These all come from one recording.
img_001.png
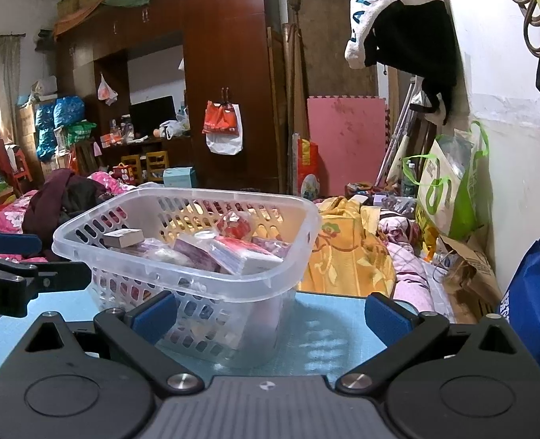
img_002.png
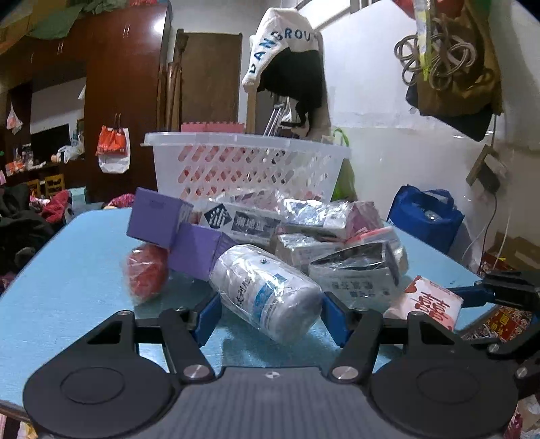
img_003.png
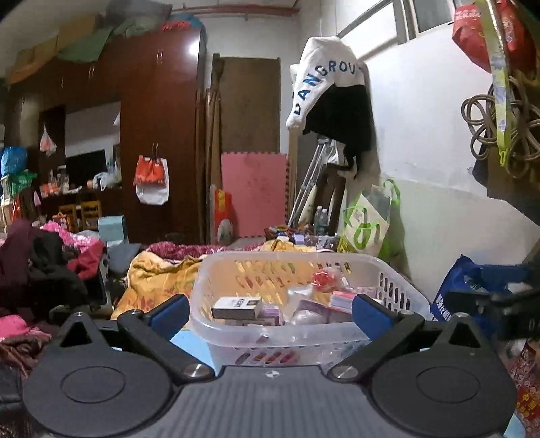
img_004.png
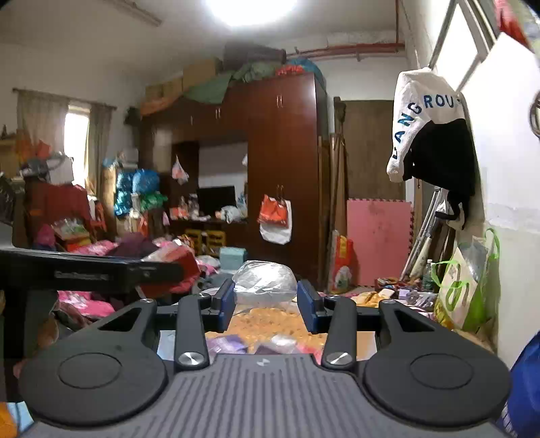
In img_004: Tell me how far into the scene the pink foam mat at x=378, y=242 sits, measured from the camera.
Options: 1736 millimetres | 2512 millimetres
2512 millimetres

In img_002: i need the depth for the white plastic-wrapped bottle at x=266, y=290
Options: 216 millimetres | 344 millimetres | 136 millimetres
136 millimetres

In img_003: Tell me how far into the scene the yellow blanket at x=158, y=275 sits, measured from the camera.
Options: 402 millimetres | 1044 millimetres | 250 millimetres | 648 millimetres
1044 millimetres

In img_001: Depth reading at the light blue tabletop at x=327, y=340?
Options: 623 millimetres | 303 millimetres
303 millimetres

